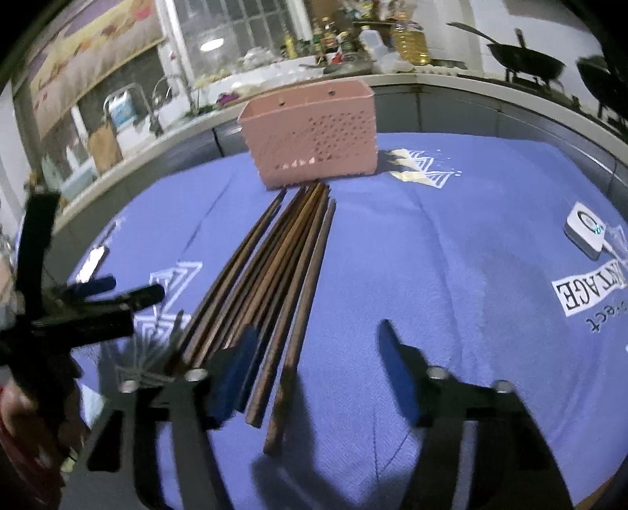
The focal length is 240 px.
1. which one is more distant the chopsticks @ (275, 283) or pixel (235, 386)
chopsticks @ (275, 283)
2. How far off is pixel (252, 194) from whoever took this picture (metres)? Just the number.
0.308
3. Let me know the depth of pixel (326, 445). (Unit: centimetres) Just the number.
11.1
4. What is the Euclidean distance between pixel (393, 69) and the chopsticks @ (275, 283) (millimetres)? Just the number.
1060
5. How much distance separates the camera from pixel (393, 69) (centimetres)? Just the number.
71.7
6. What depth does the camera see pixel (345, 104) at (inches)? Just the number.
8.6
